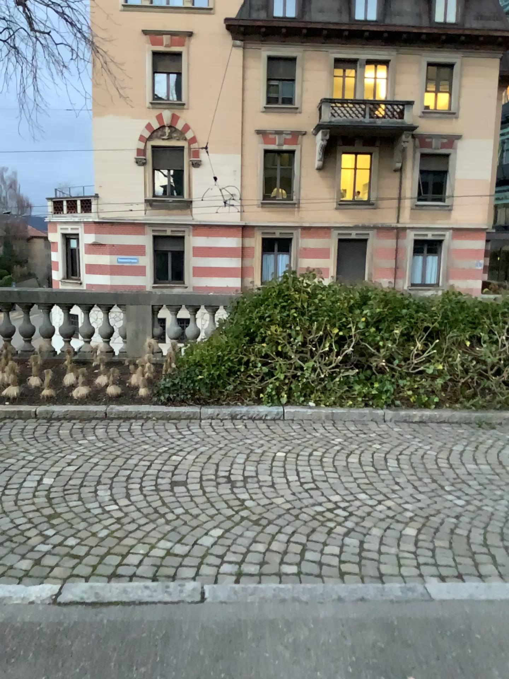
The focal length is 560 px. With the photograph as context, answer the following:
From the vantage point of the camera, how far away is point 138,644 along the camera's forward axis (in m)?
2.22

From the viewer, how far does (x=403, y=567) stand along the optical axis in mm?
3029

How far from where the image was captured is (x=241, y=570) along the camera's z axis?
2.92 meters

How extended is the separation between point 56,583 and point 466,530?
7.90 ft

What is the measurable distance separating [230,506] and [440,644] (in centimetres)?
170

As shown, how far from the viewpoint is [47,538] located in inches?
127

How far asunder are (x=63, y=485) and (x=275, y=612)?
206cm

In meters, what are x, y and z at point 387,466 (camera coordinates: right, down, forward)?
(1.06, 1.07, 4.46)

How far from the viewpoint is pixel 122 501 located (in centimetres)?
375

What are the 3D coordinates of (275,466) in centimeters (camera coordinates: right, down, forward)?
(18, 106, 443)

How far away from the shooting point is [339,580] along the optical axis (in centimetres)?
282

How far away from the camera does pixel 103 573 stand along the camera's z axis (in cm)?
288

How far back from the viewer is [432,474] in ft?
14.2

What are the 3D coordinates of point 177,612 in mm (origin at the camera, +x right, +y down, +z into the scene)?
(-331, 1224, 2447)

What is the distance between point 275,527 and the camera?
3.45 meters
